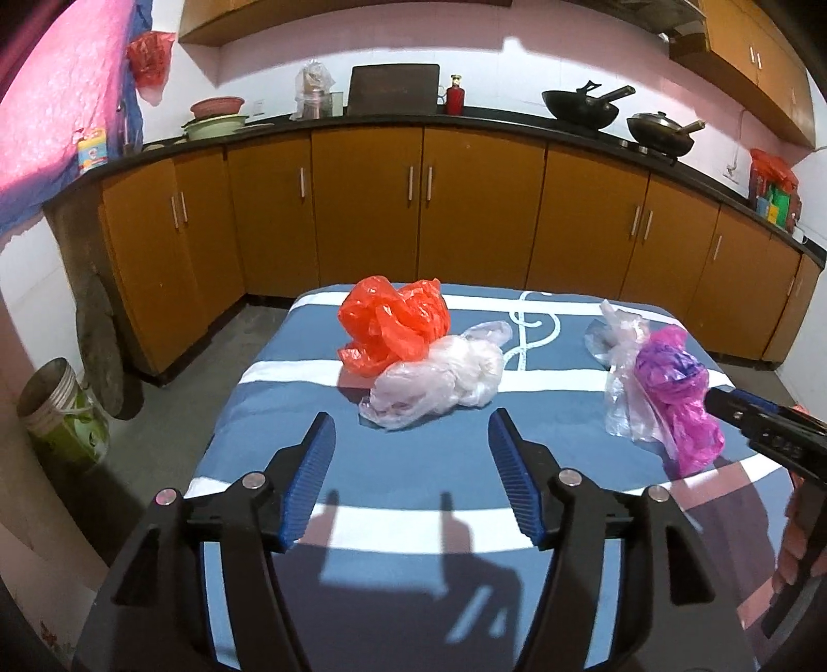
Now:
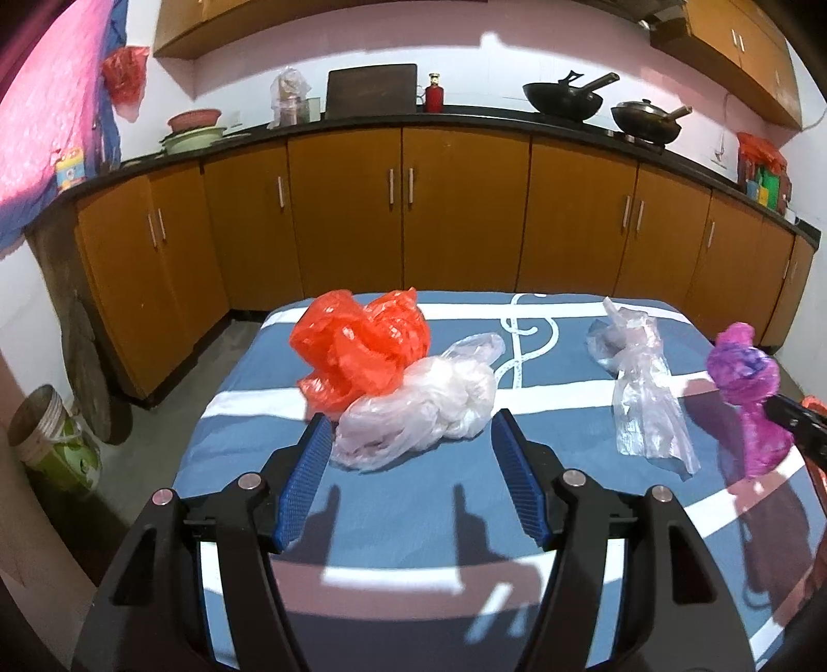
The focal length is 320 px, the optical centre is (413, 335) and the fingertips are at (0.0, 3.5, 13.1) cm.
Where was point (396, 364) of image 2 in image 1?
[423, 338]
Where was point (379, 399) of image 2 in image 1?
[410, 364]
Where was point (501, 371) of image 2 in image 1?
[508, 356]
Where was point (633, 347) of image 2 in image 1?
[625, 345]
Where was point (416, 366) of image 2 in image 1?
[439, 342]
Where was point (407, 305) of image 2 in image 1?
[432, 292]
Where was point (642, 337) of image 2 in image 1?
[633, 337]
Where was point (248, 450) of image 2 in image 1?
[286, 410]
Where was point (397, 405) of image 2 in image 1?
[424, 370]
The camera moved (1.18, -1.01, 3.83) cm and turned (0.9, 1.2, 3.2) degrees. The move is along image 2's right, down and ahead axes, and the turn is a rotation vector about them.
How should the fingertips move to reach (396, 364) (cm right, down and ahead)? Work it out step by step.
Match in image 1: (423, 338)
Lens distortion: small
Without the rotation = (423, 338) rotated by (-0.9, -1.2, -3.2) degrees = (417, 343)
Parallax in x = 417 − 396 = 21 px
Pixels from centre = 417 − 413 = 4 px
Depth = (focal length × move right − pixels from centre × move ahead) / parallax = (320 × 1.18 − 4 × 3.83) / 21 = (377.6 − 15.32) / 21 = 362.28 / 21 = 17.3 cm
Right of the camera = (x − centre x) × depth / focal length = (396 − 413) × 17.3 / 320 = -0.9 cm
Down from the camera = (y − centre y) × depth / focal length = (364 − 335) × 17.3 / 320 = 1.6 cm
Offset = (right, down, depth) − fingertips = (-0.9, 1.6, 17.3) − (0.0, 3.5, 13.1) = (-0.9, -1.9, 4.2) cm
Between the fingers? no
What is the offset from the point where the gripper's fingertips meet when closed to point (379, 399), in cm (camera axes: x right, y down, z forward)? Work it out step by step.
Match in image 1: (410, 364)
Lens distortion: small
Without the rotation = (410, 364) rotated by (-0.9, -1.2, -3.2) degrees = (405, 369)
Parallax in y = 369 − 399 = -30 px
Pixels from centre = 369 − 335 = 34 px
Depth = (focal length × move down − pixels from centre × move ahead) / parallax = (320 × (-1.01) − 34 × 3.83) / (-30) = (-323.2 − 130.22) / (-30) = -453.42 / (-30) = 15.1 cm
Right of the camera = (x − centre x) × depth / focal length = (379 − 413) × 15.1 / 320 = -1.6 cm
Down from the camera = (y − centre y) × depth / focal length = (399 − 335) × 15.1 / 320 = 3.0 cm
Offset = (right, down, depth) − fingertips = (-1.6, 3.0, 15.1) − (0.0, 3.5, 13.1) = (-1.6, -0.5, 2.0) cm
Between the fingers? no
